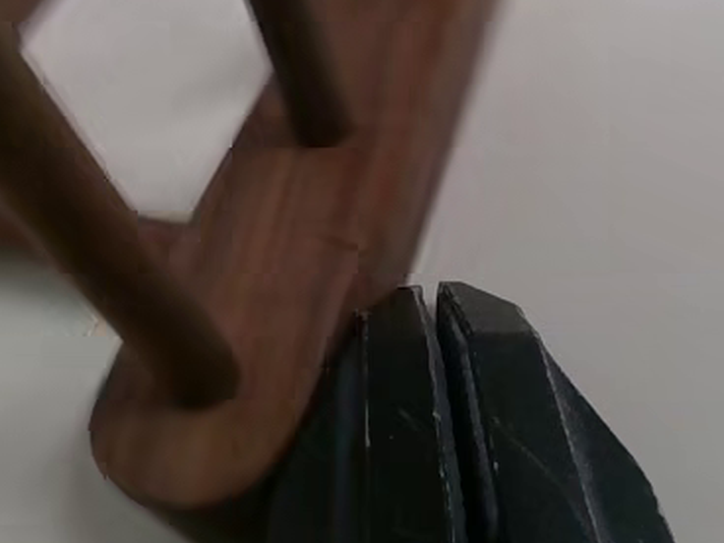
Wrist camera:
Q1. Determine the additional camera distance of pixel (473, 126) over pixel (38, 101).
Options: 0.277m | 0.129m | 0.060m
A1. 0.060m

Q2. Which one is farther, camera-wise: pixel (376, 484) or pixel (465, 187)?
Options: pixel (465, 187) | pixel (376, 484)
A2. pixel (465, 187)

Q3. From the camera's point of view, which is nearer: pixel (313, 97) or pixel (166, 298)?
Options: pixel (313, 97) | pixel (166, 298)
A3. pixel (166, 298)

